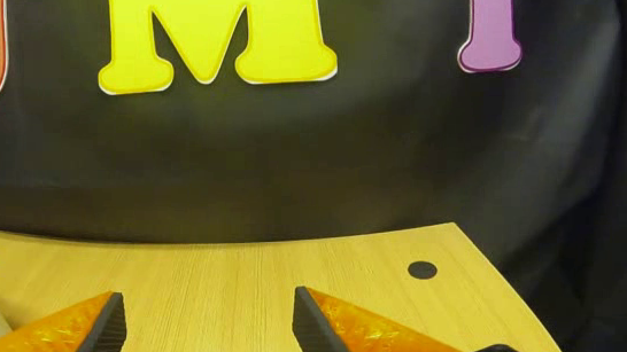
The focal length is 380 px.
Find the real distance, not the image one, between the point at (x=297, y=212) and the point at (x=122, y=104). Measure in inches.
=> 15.3 inches
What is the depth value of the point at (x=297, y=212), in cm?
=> 69.7 centimeters
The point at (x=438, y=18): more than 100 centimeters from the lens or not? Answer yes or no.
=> No
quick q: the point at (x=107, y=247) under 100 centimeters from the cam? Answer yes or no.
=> Yes
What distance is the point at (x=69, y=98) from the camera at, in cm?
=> 48.3 centimeters
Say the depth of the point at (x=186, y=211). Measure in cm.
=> 64.7 centimeters
